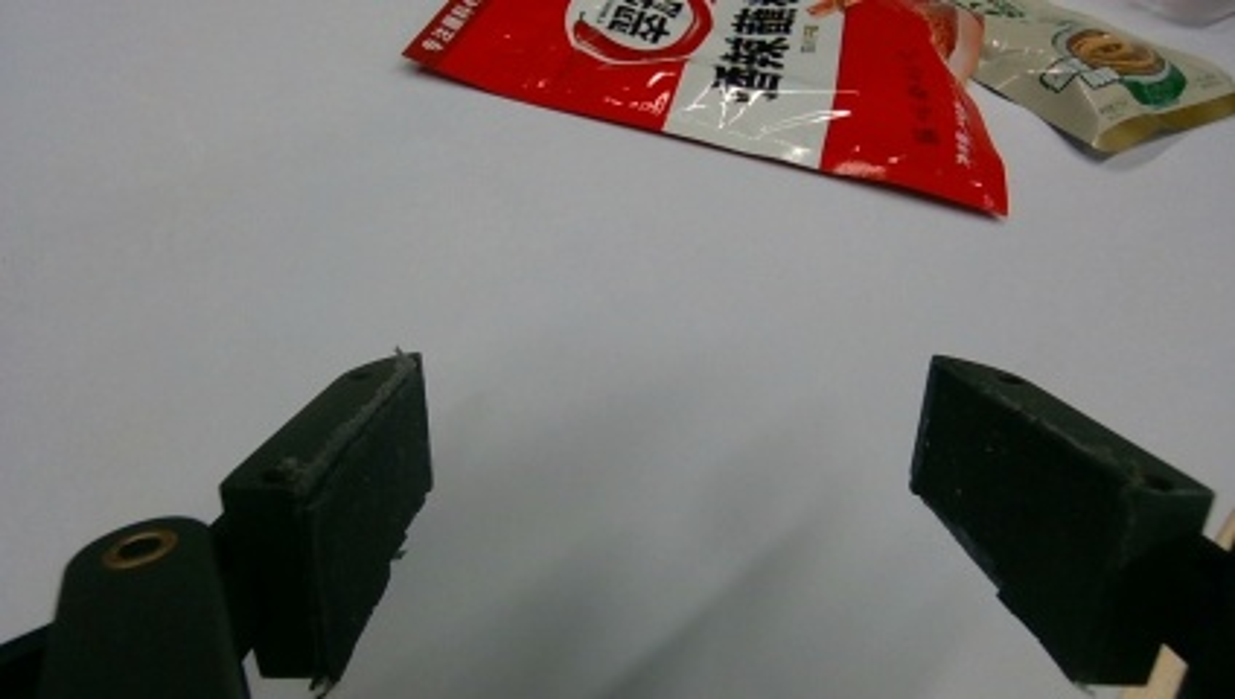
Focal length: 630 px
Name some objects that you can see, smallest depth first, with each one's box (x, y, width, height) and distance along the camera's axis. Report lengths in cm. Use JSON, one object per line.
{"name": "red snack packet", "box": [405, 0, 603, 216], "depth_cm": 24.1}
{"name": "beige food packet", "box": [955, 0, 280, 154], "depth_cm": 26.5}

